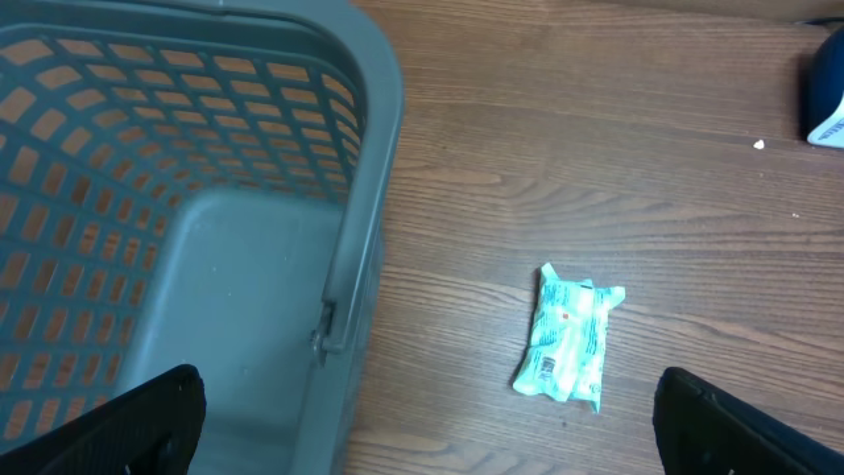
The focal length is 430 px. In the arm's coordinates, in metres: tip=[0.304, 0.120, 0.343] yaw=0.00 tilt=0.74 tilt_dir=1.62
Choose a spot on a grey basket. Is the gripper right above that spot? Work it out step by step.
Grey basket: pixel (369, 198)
Going straight down, the gripper lands at: (438, 368)
Offset right in the image ~ -0.026 m
Offset up in the image ~ 0.073 m
Image right, in the arm's axes = (cos(yaw), sin(yaw)) = (cos(0.00), sin(0.00)) = (1.000, 0.000)
Image up, in the arm's axes = (-sin(yaw), cos(yaw)) = (0.000, 1.000)
Move = offset right * image right + offset up * image up = -0.026 * (1.000, 0.000) + 0.073 * (0.000, 1.000) = (-0.026, 0.073) m
Target = tip + move = (0.304, 0.120) + (-0.026, 0.073) = (0.278, 0.193) m
Distance to move = sqrt((-0.026)**2 + 0.073**2) = 0.077 m
Lined up (within 0.02 m)? 0.077 >= 0.02, so no
